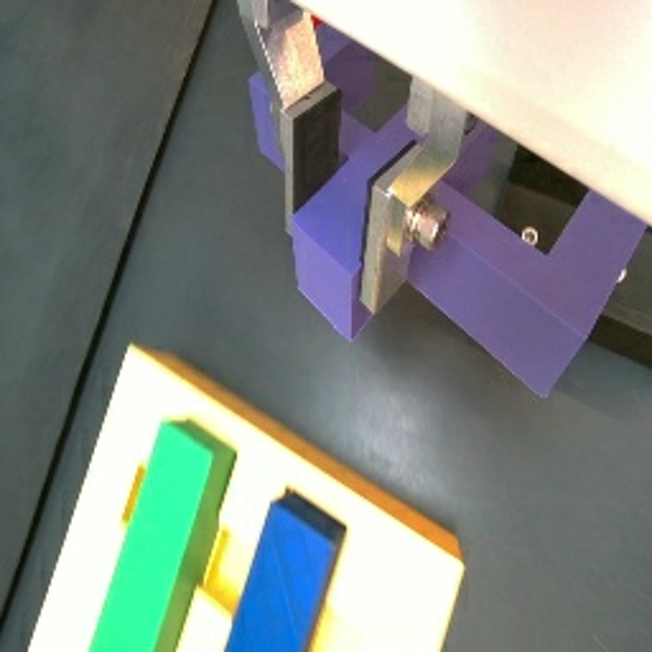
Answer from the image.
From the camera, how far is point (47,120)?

303 mm

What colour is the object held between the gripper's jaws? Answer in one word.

Purple

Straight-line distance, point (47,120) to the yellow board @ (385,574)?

340 mm

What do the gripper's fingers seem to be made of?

They seem to be made mostly of metal.

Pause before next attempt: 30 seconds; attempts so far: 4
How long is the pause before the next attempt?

30 seconds

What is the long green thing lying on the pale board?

It is a long, straight-sided green block.

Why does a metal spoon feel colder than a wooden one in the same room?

Metal conducts heat away from your hand faster than wood does.

